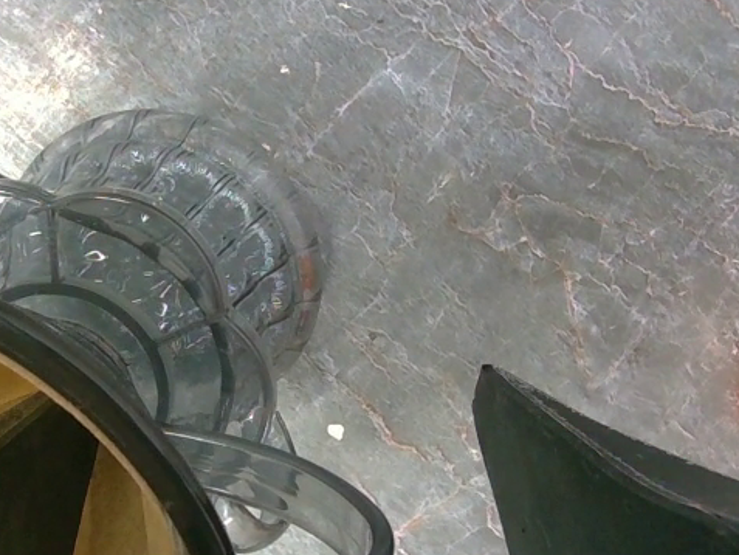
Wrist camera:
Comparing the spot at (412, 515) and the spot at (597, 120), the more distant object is the spot at (412, 515).
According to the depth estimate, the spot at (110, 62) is 22.0 centimeters from the camera.
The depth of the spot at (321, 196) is 23.6 centimeters.
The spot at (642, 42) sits 22.5 centimeters from the camera.
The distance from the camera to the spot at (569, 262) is 24.6 centimeters.
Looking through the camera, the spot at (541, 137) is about 23.3 centimeters away.
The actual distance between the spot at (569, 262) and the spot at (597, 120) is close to 4.9 centimeters.
